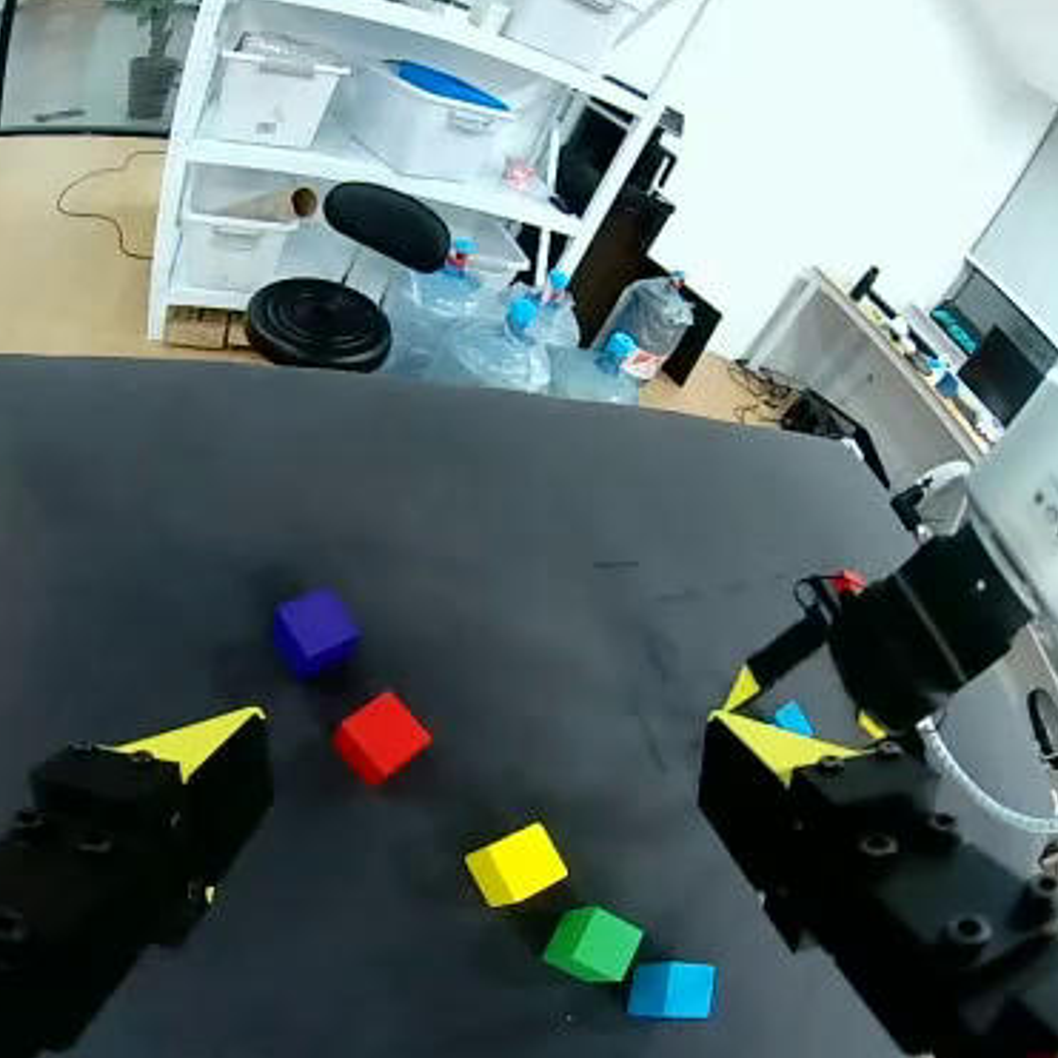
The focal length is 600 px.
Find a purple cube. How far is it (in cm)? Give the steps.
Location: (315, 628)
Edge pixels: (297, 596), (331, 665)
Apparent span = sqrt((331 - 297)^2 + (665 - 596)^2) = 77 px
Actual span ≈ 3.7 cm
Depth = focal length * actual span / apparent span = 600 * 3.7 / 77 = 28.8 cm
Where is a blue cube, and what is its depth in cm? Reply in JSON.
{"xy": [668, 988], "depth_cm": 20.3}
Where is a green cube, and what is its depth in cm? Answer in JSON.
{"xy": [591, 945], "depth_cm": 21.1}
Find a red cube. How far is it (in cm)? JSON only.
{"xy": [383, 737], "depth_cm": 24.8}
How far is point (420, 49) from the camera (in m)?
1.363
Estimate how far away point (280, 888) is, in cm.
20.7
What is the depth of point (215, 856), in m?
0.077
